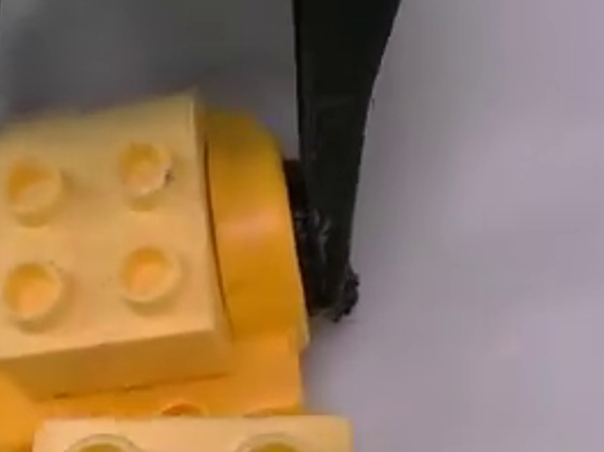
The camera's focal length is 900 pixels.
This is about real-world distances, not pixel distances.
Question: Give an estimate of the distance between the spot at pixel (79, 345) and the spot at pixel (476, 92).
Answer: 9.9cm.

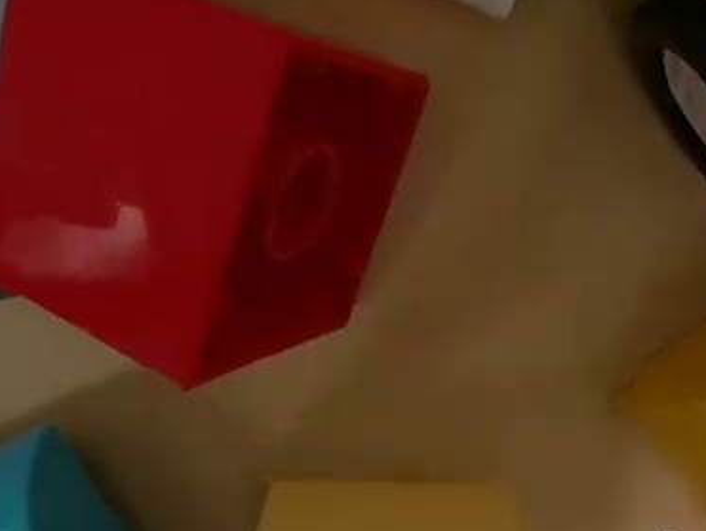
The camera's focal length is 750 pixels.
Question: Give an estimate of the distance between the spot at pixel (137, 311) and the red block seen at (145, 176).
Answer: 1.3cm.

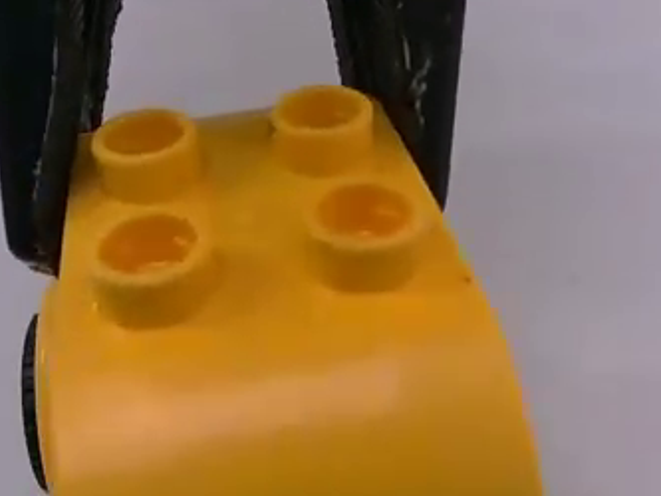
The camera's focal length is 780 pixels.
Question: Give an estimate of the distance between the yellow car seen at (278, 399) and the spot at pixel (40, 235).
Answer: 3.4cm.

